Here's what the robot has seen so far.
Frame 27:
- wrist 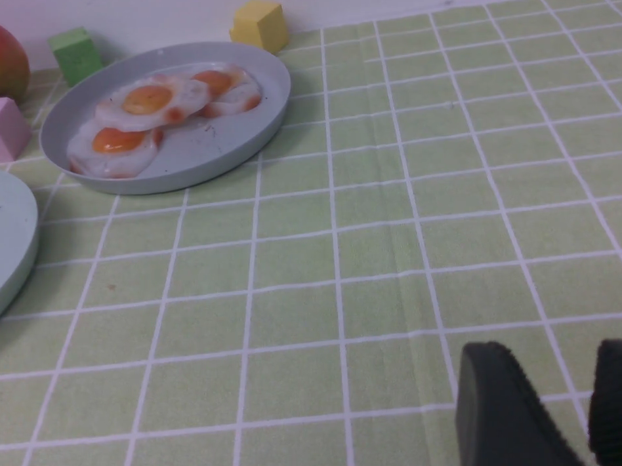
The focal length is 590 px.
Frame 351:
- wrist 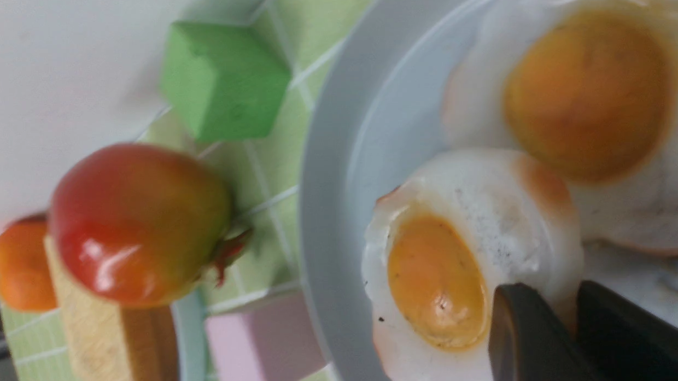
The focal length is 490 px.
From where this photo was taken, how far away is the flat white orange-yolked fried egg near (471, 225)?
11.7 centimetres
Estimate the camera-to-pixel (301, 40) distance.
20.6 centimetres
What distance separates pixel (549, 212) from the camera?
10.3 centimetres
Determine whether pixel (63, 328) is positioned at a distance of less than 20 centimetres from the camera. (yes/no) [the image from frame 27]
no
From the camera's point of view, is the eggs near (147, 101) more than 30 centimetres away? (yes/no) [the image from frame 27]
yes
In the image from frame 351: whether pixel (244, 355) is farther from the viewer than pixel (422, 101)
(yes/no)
yes
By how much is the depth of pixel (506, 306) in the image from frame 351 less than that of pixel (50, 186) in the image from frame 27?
32.6 centimetres
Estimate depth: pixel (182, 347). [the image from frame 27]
30.1 centimetres
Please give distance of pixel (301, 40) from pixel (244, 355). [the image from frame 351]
13.6 centimetres
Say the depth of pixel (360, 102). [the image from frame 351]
17.8 centimetres
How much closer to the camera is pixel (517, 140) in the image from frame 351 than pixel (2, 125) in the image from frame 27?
31.0 centimetres
